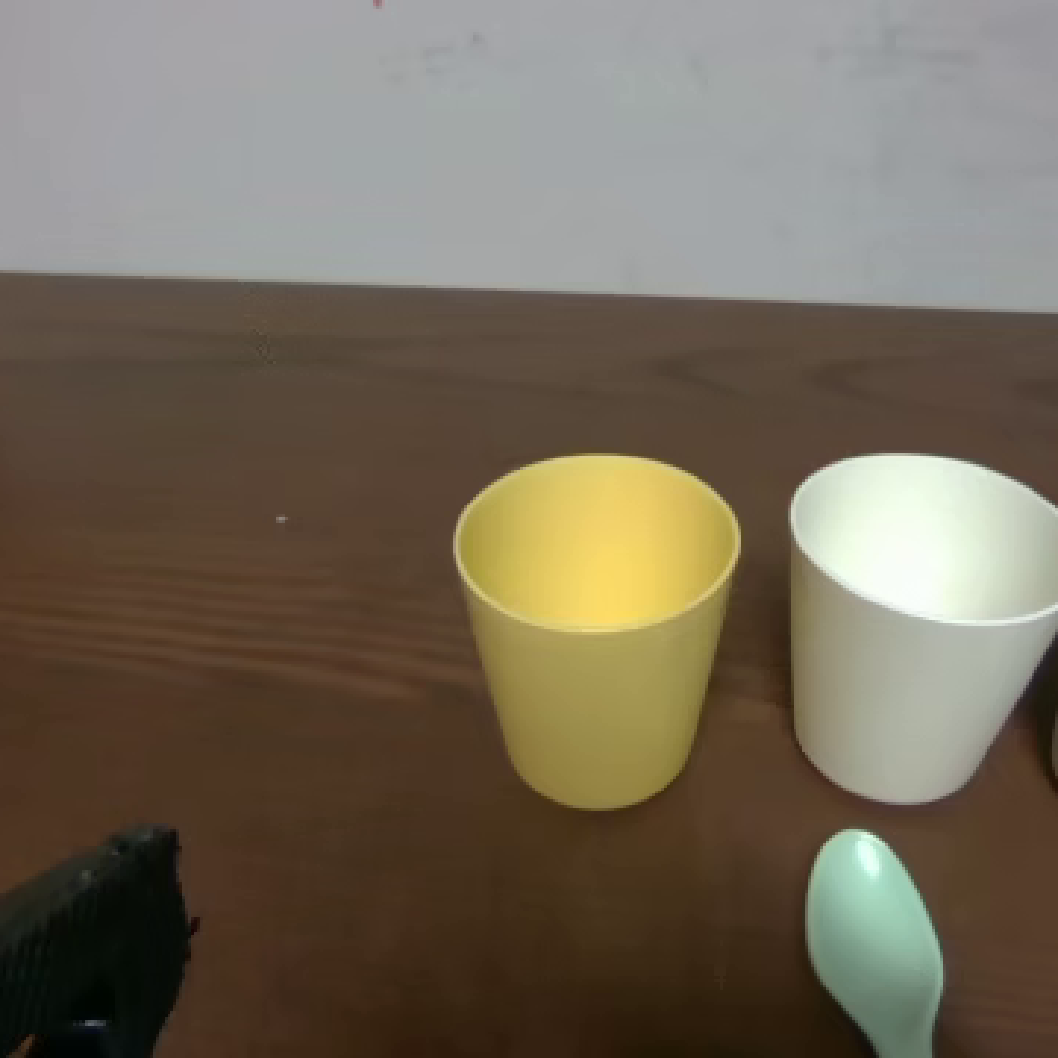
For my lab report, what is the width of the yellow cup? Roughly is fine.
About 0.07 m.
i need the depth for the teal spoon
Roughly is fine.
About 0.24 m.
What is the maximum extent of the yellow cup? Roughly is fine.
About 0.10 m.
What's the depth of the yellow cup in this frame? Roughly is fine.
About 0.29 m.
